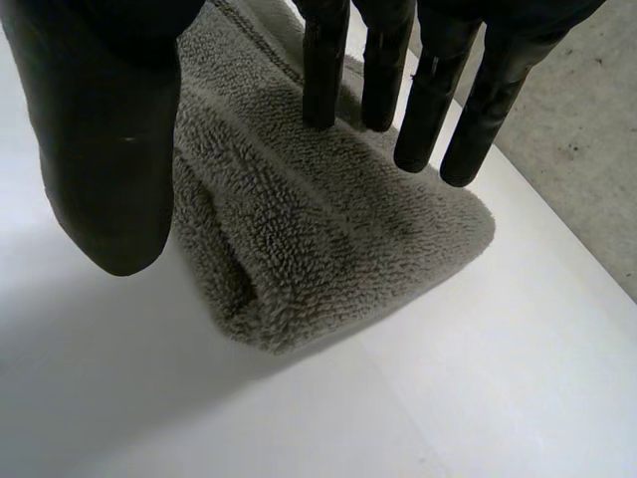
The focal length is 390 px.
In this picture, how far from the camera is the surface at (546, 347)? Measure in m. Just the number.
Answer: 0.375
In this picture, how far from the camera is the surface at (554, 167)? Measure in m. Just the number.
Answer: 0.590
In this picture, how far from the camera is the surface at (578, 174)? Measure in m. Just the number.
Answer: 0.573
